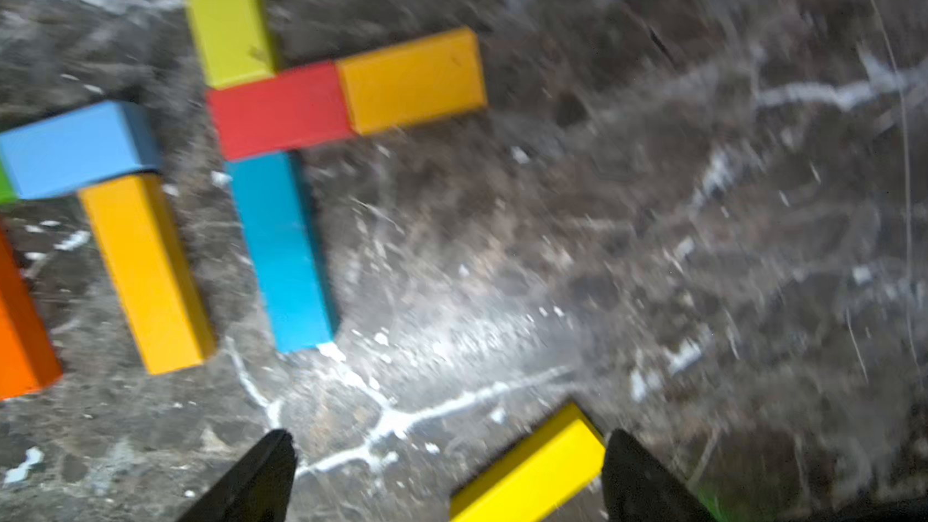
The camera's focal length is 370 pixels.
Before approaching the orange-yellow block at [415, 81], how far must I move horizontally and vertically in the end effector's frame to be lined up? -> 1.5 centimetres left, 6.8 centimetres up.
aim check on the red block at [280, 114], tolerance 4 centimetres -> No.
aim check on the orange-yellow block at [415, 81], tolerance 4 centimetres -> No.
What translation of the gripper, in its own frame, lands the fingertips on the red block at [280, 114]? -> 7.6 centimetres left, 5.6 centimetres up, 10.7 centimetres forward.
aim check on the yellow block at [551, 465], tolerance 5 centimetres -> No.
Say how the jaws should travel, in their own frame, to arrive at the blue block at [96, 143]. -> 16.1 centimetres left, 4.4 centimetres up, 10.3 centimetres forward.
